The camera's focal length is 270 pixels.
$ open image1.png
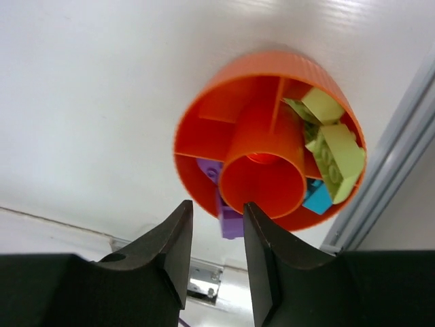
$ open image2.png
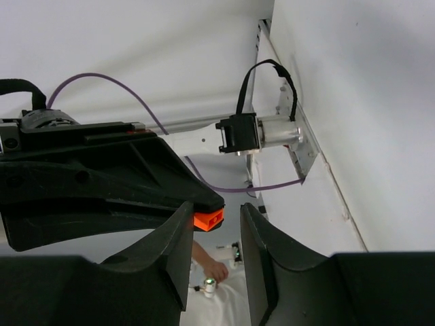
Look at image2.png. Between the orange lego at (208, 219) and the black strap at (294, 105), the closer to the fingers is the orange lego.
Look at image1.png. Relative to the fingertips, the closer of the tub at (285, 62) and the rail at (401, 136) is the tub.
